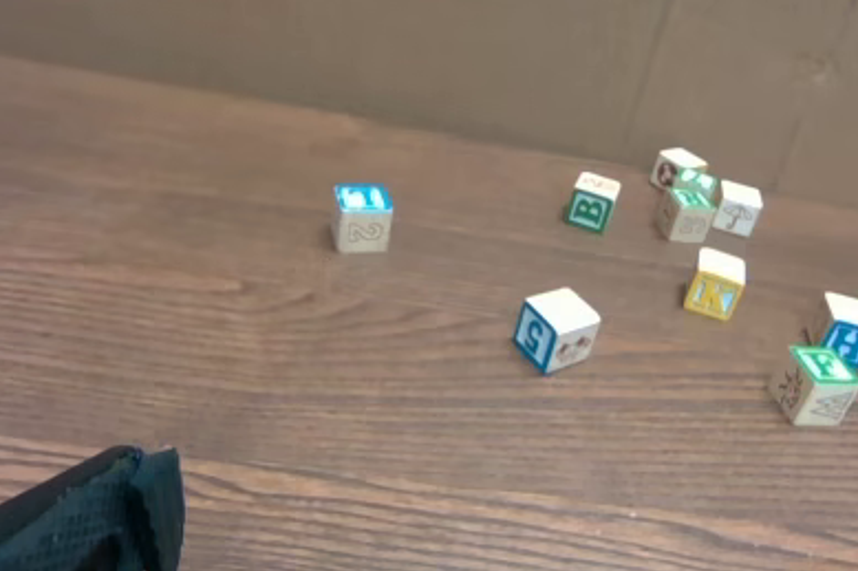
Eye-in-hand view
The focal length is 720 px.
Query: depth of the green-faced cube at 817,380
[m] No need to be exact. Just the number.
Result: 0.37
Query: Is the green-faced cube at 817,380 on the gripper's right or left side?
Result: right
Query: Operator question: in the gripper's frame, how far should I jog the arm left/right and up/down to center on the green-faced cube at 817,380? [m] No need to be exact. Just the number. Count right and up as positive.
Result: (0.16, -0.16)
